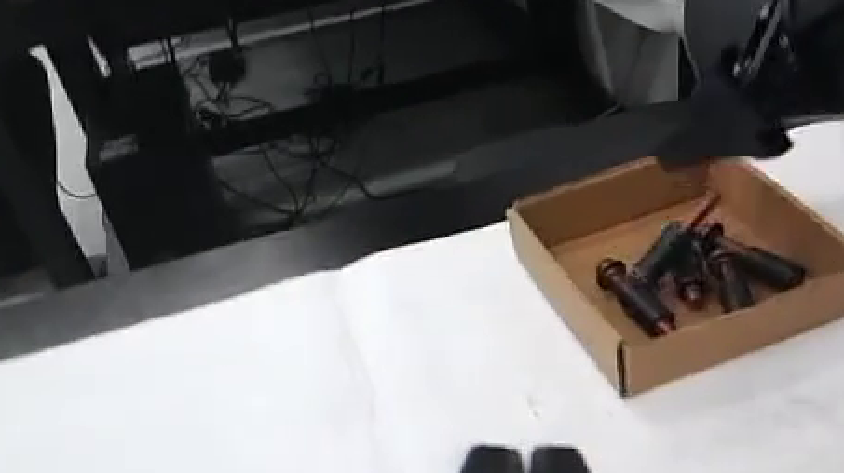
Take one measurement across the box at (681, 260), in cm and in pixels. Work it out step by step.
Real size ≈ 16.0 cm
Edge pixels: (553, 306), (815, 212)
Apparent size = √((815 - 553)² + (306 - 212)²) = 278 px
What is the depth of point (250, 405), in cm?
51.5
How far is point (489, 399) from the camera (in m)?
0.50
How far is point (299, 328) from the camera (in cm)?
56.6
